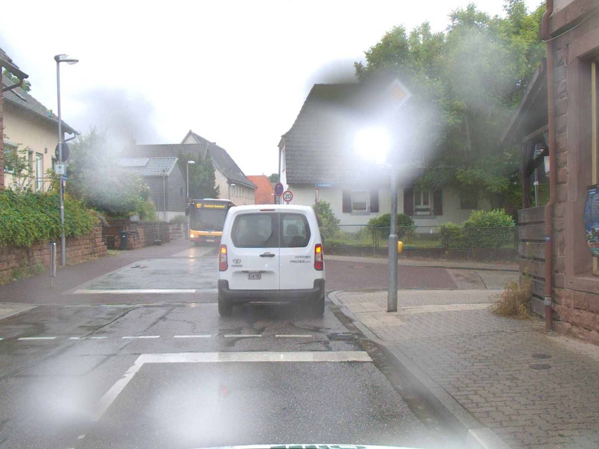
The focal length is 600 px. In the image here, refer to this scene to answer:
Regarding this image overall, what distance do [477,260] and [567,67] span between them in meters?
16.7

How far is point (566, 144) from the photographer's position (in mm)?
7381

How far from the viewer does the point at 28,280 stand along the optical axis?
49.5 feet

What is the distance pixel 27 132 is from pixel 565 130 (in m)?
27.7

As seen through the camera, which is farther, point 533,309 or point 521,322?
point 533,309

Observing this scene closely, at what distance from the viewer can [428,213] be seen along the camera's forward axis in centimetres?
3473

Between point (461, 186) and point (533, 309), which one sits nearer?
point (533, 309)

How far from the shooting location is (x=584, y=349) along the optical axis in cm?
642

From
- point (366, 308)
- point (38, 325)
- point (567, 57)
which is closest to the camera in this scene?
point (567, 57)

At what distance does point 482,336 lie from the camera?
298 inches

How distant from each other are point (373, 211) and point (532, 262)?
996 inches

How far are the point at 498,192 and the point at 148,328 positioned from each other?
2614cm

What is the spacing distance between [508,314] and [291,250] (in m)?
3.42

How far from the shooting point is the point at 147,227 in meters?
35.3

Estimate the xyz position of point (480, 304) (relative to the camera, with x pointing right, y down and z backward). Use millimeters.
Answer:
(3112, 1315, -10458)

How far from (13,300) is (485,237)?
1720 centimetres

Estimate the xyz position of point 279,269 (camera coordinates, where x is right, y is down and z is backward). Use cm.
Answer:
(-32, 69, -956)

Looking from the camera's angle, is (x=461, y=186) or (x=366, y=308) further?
(x=461, y=186)

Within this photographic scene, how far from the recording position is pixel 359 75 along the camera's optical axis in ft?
33.6

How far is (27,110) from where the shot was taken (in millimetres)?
27437

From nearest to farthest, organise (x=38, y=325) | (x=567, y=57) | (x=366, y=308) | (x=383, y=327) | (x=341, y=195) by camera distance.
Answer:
(x=567, y=57) < (x=383, y=327) < (x=366, y=308) < (x=38, y=325) < (x=341, y=195)

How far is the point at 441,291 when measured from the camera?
1381 cm

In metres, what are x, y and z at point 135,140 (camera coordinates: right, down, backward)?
(-17.90, -8.78, -65.56)
